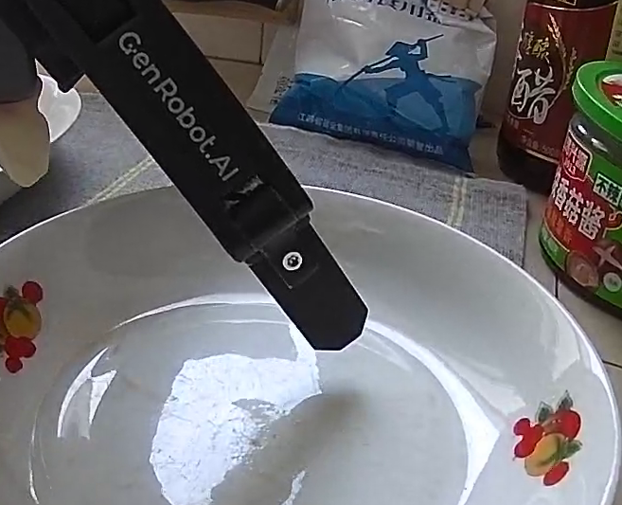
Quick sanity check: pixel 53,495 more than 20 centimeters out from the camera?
No.

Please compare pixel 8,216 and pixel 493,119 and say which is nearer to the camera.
Pixel 8,216.

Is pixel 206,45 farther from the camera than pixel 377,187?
Yes.

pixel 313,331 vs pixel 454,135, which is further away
Pixel 454,135.

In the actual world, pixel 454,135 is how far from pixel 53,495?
26.7 centimeters.

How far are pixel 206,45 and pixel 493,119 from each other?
21.8 centimeters.

